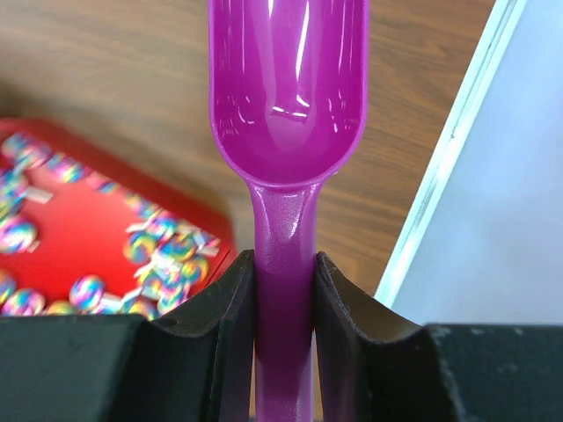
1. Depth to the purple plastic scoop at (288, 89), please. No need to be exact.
The camera is 13 cm from the purple plastic scoop at (288, 89).
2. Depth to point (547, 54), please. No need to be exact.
The camera is 30 cm from point (547, 54).
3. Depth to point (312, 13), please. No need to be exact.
The camera is 12 cm from point (312, 13).
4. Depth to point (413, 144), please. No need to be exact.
The camera is 32 cm from point (413, 144).
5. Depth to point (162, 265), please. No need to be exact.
The camera is 29 cm from point (162, 265).
